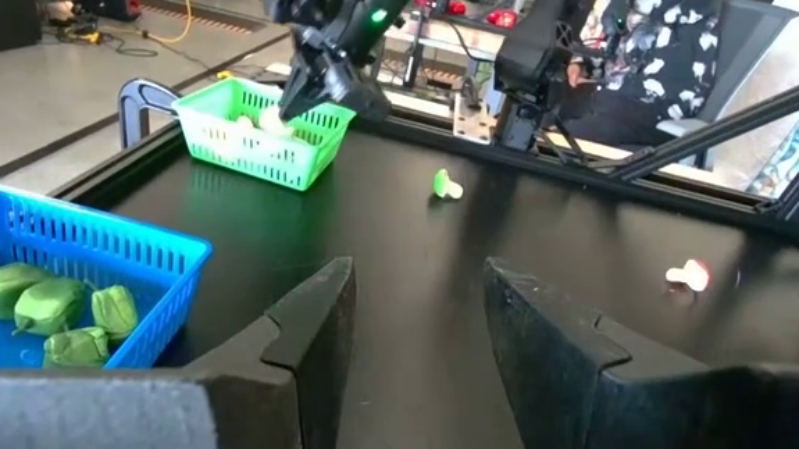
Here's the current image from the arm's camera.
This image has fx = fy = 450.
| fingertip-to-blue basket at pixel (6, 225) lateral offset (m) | left 0.247 |
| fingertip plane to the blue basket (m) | 0.159 |
